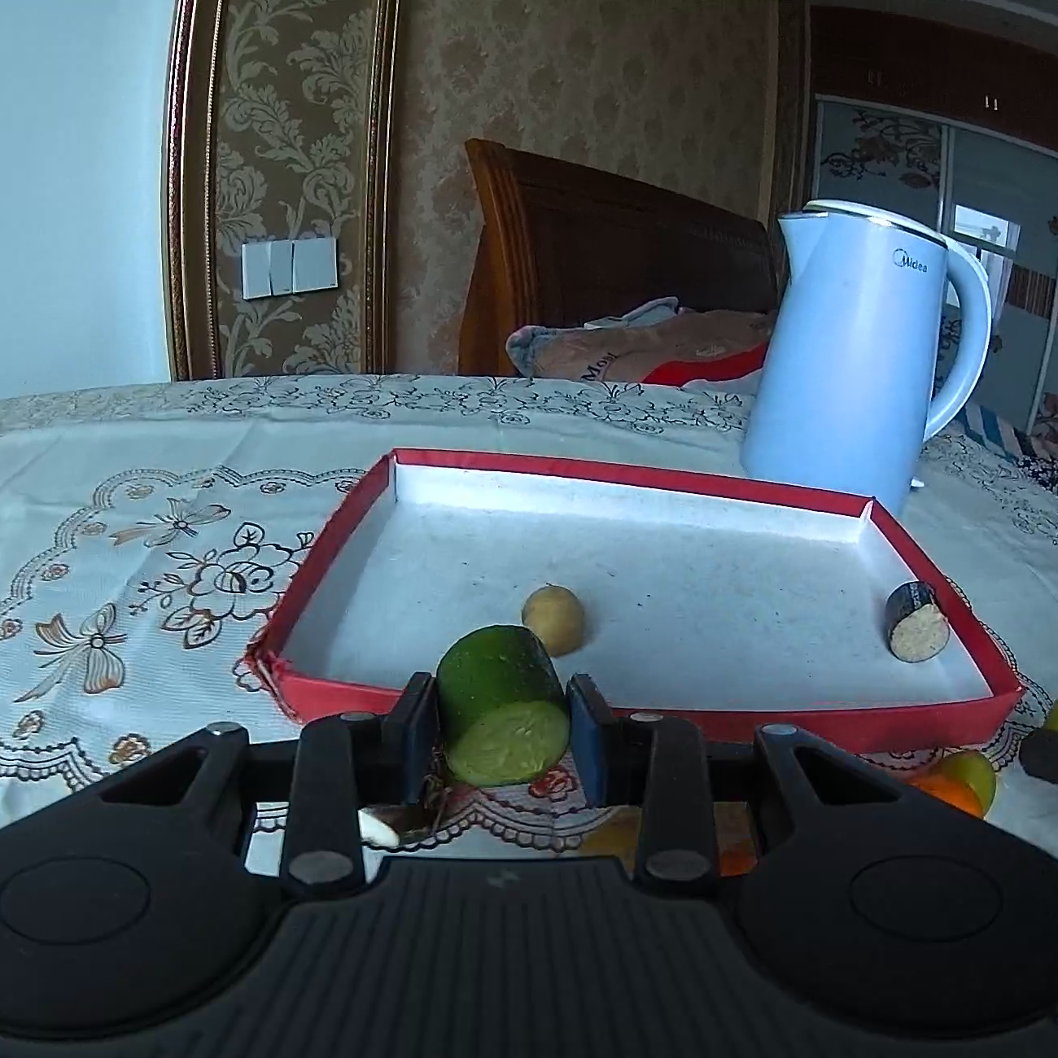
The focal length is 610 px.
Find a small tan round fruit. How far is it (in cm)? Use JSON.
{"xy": [554, 615], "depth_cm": 24.9}
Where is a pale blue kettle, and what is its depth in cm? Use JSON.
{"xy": [843, 417], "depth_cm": 38.8}
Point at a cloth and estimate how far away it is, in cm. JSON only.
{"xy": [57, 618], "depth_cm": 25.1}
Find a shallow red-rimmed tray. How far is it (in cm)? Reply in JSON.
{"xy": [735, 601], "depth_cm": 30.1}
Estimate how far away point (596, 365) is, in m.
1.082
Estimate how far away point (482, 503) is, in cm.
36.8
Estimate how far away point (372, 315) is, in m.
1.042
